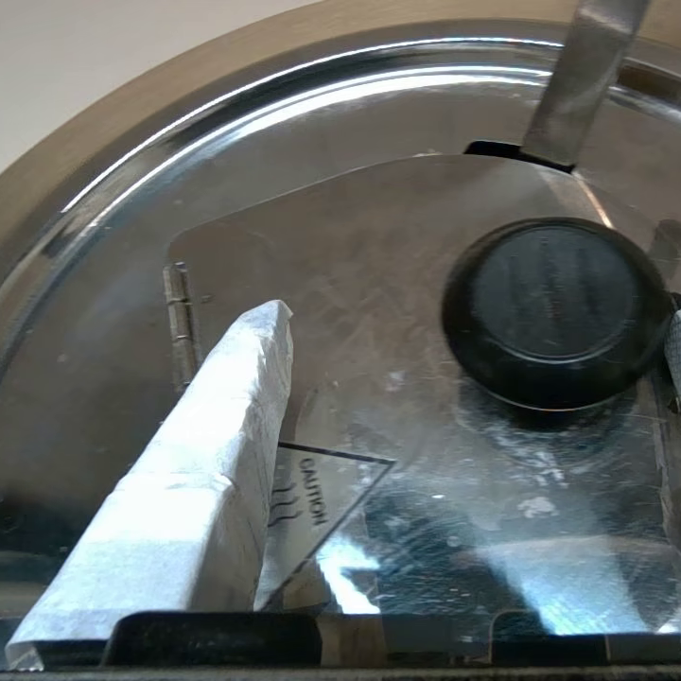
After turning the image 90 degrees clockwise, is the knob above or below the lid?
Below.
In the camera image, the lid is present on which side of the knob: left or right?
Left.
